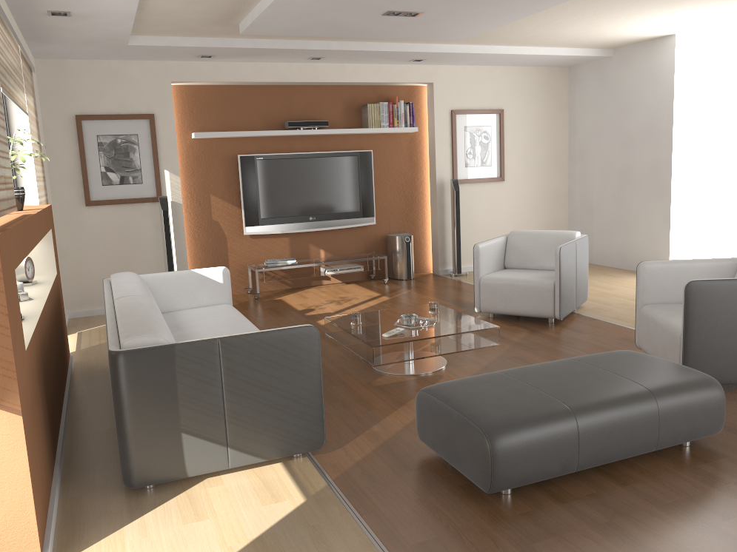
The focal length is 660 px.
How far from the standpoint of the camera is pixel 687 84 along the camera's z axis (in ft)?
23.1

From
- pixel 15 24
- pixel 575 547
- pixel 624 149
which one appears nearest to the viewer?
pixel 575 547

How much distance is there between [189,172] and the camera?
7084 mm

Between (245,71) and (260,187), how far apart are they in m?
1.24

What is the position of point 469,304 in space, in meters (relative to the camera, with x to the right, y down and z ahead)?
(0.98, 0.28, 6.37)

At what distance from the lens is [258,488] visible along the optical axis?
9.40 feet

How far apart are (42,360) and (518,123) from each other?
21.9ft

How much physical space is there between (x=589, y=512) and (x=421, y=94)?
628 centimetres

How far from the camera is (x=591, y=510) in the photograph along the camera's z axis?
101 inches

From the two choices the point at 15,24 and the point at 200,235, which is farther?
the point at 200,235

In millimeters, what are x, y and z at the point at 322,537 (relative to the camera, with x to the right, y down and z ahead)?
(-172, 981, 2464)

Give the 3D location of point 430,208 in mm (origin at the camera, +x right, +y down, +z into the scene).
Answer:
(773, -843, 8162)

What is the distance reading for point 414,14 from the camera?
510 cm

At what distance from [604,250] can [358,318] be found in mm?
4831

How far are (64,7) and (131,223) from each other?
2.67 m

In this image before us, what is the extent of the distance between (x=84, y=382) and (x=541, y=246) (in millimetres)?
3937

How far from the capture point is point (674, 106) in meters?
7.02

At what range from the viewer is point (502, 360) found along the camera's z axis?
4534mm

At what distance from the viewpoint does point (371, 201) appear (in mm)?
7833

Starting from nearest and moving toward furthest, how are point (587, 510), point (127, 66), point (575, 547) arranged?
point (575, 547)
point (587, 510)
point (127, 66)

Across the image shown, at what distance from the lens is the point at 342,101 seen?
7.63 metres

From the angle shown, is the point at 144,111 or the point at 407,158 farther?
the point at 407,158

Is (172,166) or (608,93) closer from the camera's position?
(172,166)
